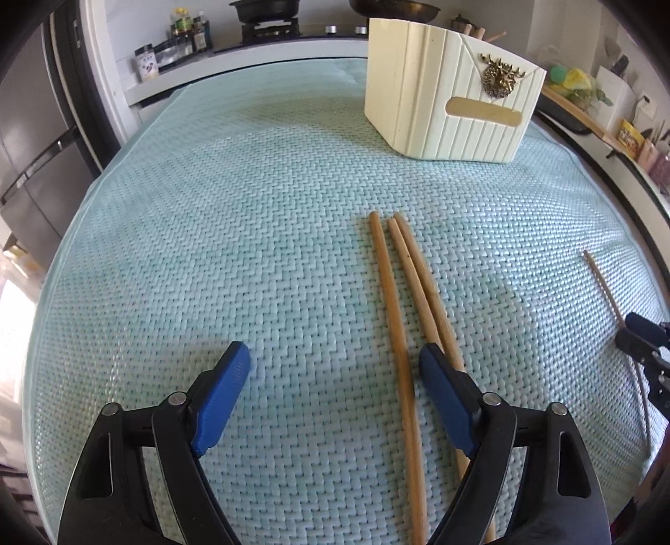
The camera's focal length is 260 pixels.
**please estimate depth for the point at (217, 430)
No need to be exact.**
Approximately 7cm.

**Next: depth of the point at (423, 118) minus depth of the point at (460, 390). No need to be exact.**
10cm more distance.

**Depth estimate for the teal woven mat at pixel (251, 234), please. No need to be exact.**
About 16cm from the camera.

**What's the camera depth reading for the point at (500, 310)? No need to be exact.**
Looks like 13cm.

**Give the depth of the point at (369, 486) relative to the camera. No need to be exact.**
9cm, roughly.

